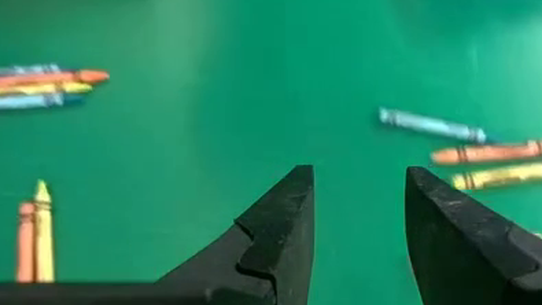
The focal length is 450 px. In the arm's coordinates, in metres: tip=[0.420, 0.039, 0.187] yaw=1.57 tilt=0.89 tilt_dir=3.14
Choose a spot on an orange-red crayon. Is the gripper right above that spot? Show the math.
Orange-red crayon: pixel (87, 76)
Where the gripper would land: (343, 301)
Error right in the image ≈ -0.189 m
Error up in the image ≈ 0.154 m
Image right, in the arm's axes = (cos(yaw), sin(yaw)) = (cos(1.57), sin(1.57)) = (0.001, 1.000)
Image up, in the arm's axes = (-sin(yaw), cos(yaw)) = (-1.000, 0.001)
Move = error right × image right + error up × image up = -0.189 × (0.001, 1.000) + 0.154 × (-1.000, 0.001) = (-0.154, -0.189) m
Goal = tip + move = (0.420, 0.039) + (-0.154, -0.189) = (0.266, -0.150) m
Length of the move = √((-0.154)² + (-0.189)²) = 0.244 m
Lined up (within 0.02 m)? 0.244 ≥ 0.02, so no
